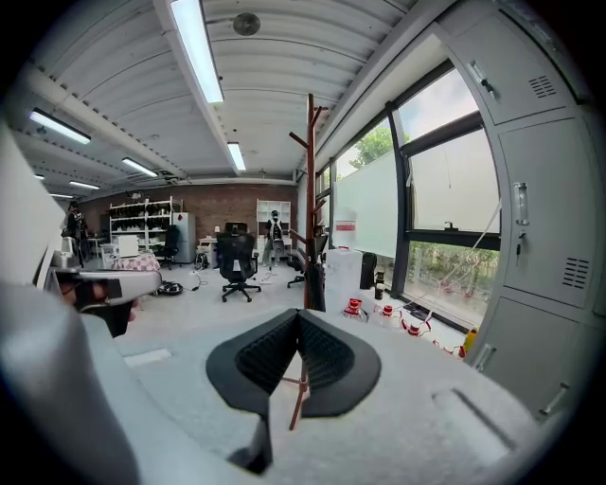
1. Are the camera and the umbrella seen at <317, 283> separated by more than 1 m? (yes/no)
no
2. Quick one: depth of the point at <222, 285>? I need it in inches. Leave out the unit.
92.4
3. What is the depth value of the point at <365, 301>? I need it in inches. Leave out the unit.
53.1
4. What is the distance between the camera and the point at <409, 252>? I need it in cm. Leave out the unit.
122.1
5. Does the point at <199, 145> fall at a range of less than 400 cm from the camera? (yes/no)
yes
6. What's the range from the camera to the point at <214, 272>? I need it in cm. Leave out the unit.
298.4
